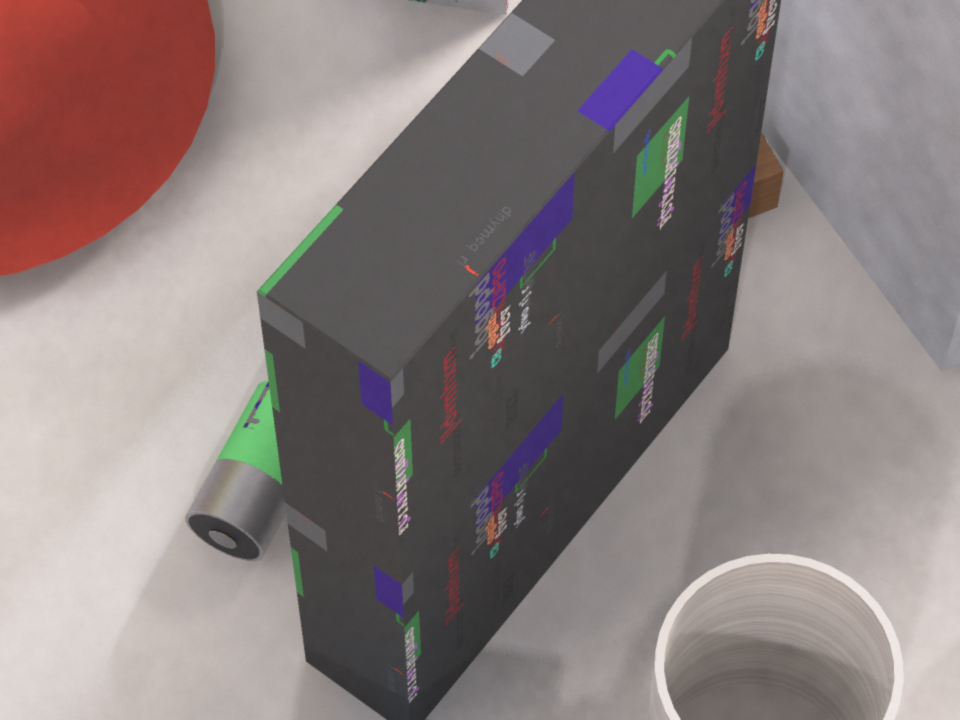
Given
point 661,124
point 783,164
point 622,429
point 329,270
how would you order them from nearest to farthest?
point 329,270, point 661,124, point 622,429, point 783,164

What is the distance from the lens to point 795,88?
1185 mm

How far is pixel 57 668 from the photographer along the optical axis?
3.704ft

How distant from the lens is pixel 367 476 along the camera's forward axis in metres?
0.94

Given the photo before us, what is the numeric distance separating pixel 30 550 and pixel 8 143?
0.593 feet

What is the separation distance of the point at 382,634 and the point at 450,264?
0.20m

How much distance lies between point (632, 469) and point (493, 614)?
0.09m

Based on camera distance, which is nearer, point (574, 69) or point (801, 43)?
point (574, 69)

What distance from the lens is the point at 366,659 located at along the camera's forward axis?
3.540 feet

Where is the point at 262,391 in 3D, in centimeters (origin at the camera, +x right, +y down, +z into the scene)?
(-8.2, 1.2, 115.1)

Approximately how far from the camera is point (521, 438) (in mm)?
1015

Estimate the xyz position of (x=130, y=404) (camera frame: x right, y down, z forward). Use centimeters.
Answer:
(-13.6, 1.7, 118.1)

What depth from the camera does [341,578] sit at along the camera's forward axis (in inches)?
40.50

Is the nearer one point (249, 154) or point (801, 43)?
point (801, 43)

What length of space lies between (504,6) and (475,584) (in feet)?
0.97

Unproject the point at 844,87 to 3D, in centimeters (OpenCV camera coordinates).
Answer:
(13.7, -10.3, 114.2)

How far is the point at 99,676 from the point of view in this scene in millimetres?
1127

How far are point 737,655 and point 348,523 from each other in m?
0.18

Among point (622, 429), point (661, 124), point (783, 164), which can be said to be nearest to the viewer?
point (661, 124)

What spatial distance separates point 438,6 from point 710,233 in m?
0.24

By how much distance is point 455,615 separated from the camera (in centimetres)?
107.1

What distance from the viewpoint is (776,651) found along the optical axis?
1091 mm
